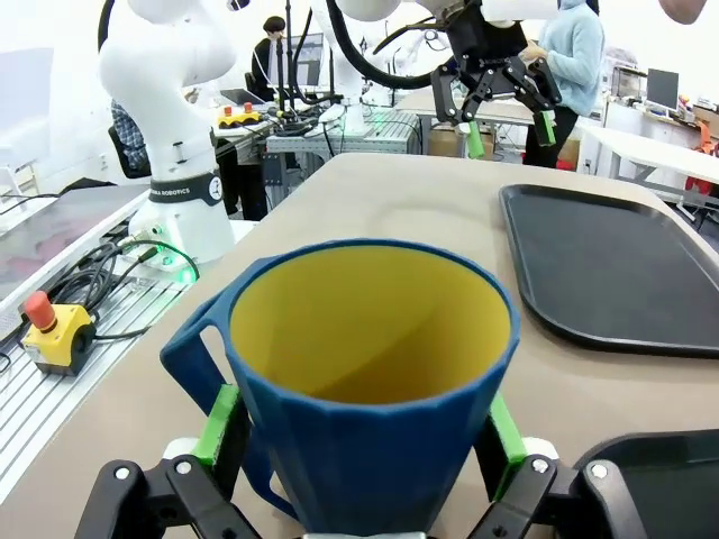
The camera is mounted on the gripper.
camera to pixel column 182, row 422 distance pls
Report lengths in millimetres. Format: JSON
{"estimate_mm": 207}
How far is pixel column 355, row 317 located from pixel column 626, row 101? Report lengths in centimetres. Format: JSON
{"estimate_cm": 437.8}
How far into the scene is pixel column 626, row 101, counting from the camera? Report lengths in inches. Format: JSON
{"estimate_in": 123.6}
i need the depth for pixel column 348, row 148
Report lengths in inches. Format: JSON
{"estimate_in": 62.9}
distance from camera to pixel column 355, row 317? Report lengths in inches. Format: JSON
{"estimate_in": 5.8}
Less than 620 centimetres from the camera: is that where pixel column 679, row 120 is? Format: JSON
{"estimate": true}
